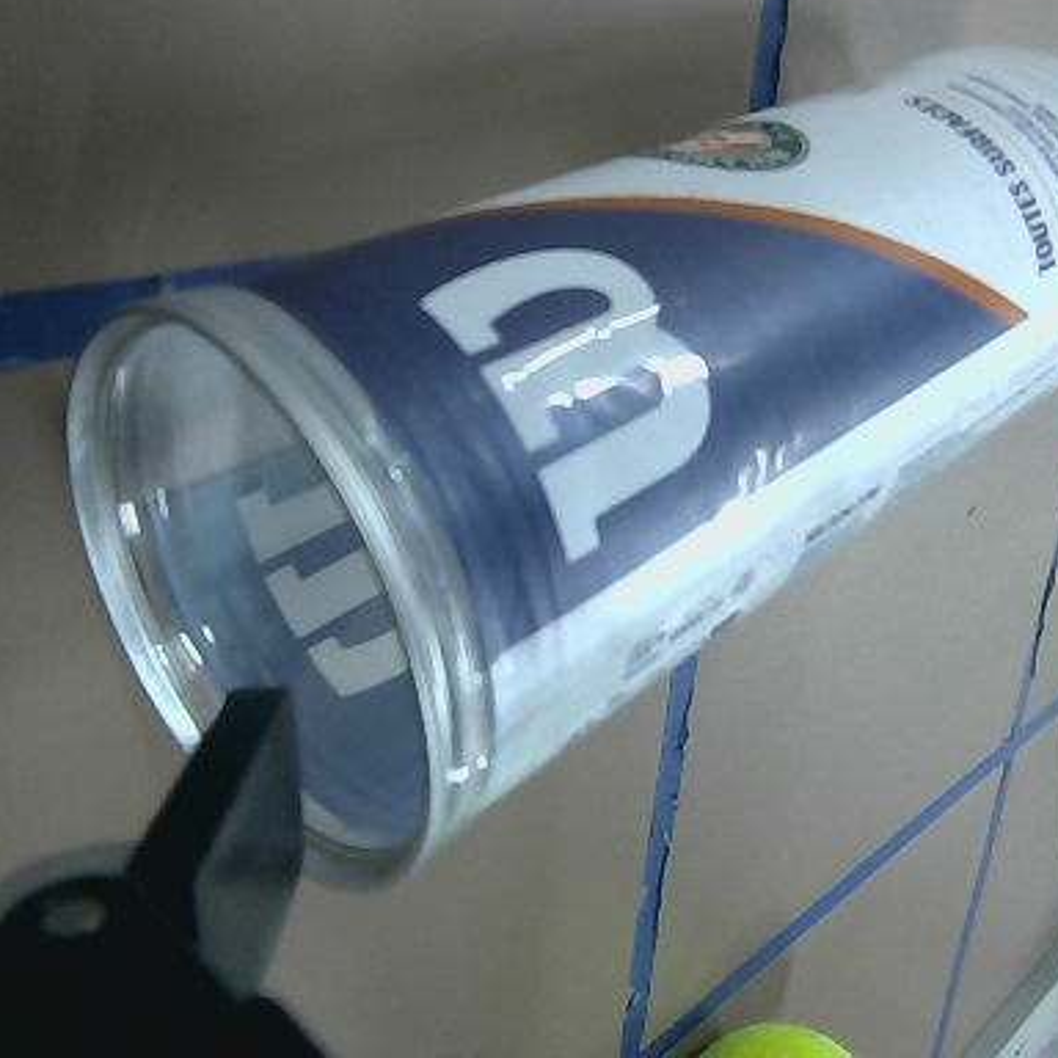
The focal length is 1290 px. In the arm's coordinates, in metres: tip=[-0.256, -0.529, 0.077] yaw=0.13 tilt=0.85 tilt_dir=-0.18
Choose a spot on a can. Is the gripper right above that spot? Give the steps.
Can: at (442, 480)
Spot straight below the gripper: (641, 680)
Gap right in the picture ≈ -0.024 m
Gap up in the picture ≈ 0.037 m
Picture right, in the arm's axes = (cos(yaw), sin(yaw)) = (cos(0.13), sin(0.13)) = (0.992, 0.130)
Picture up, in the arm's axes = (-sin(yaw), cos(yaw)) = (-0.130, 0.992)
Move = gap right × picture right + gap up × picture up = -0.024 × (0.992, 0.130) + 0.037 × (-0.130, 0.992) = (-0.029, 0.034) m
Target = tip + move = (-0.256, -0.529) + (-0.029, 0.034) = (-0.285, -0.495) m
Distance to move = √((-0.029)² + 0.034²) = 0.045 m
Lined up (within 0.02 m)? 0.045 ≥ 0.02, so no
